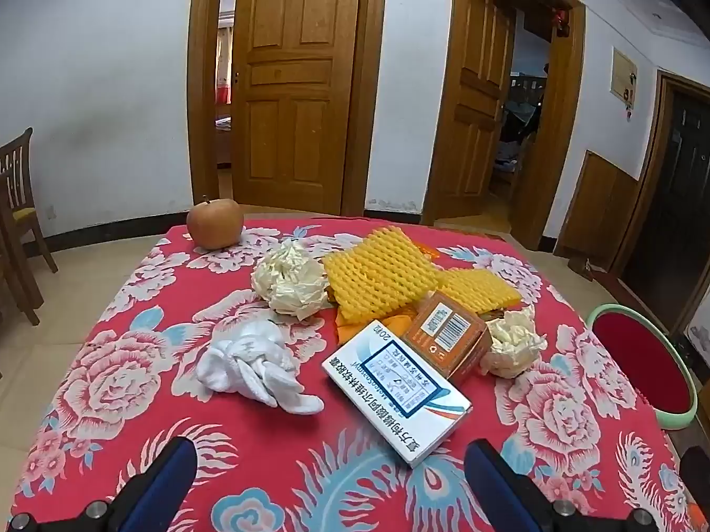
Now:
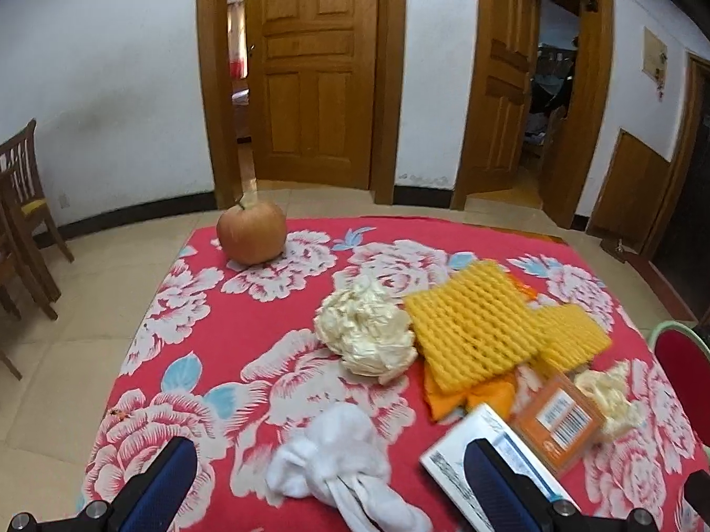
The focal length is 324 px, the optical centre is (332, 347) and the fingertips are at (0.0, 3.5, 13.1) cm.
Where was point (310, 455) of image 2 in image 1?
[227, 346]
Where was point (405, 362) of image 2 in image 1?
[317, 300]
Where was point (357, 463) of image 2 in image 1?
[261, 348]
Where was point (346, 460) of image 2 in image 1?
[253, 345]
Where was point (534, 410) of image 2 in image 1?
[420, 323]
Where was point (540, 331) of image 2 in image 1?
[433, 273]
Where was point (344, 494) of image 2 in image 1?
[250, 372]
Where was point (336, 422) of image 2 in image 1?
[252, 327]
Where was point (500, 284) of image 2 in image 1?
[401, 243]
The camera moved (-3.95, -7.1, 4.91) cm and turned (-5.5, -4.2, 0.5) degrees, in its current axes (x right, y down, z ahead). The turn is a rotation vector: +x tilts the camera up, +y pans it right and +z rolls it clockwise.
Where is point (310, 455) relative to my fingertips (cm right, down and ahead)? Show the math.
Same point in image 1: (227, 346)
Lens distortion: small
With the camera's turn undone = (227, 346) rotated by (5.5, 4.2, -0.5) degrees = (252, 316)
Disparity in y = 316 - 455 = -139 px
Pixels from centre = 316 - 347 = -31 px
Depth = (focal length * move down - pixels from centre * move ahead) / disparity = (324 * (-7.1) - (-31) * 4.91) / (-139) = (-2300.4 - (-152.21)) / (-139) = -2148.19 / (-139) = 15.5 cm
Right of the camera: about -1.1 cm
Down from the camera: about 5.4 cm
Offset = (right, down, depth) - fingertips = (-1.1, 5.4, 15.5) - (0.0, 3.5, 13.1) = (-1.1, 1.9, 2.4) cm
If I closed now, would that point be between the fingertips? no
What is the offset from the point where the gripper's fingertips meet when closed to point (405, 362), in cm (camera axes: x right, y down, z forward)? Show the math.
Same point in image 1: (317, 300)
Lens distortion: small
With the camera's turn undone = (317, 300) rotated by (5.5, 4.2, -0.5) degrees = (340, 268)
Disparity in y = 268 - 362 = -94 px
Pixels from centre = 268 - 347 = -79 px
Depth = (focal length * move down - pixels from centre * move ahead) / disparity = (324 * (-7.1) - (-79) * 4.91) / (-94) = (-2300.4 - (-387.89)) / (-94) = -1912.51 / (-94) = 20.3 cm
Right of the camera = (x - centre x) * depth / focal length = (405 - 332) * 20.3 / 324 = 4.6 cm
Down from the camera = (y - centre y) * depth / focal length = (362 - 347) * 20.3 / 324 = 0.9 cm
Offset = (right, down, depth) - fingertips = (4.6, 0.9, 20.3) - (0.0, 3.5, 13.1) = (4.6, -2.6, 7.2) cm
If I closed now, would that point be between the fingertips? no
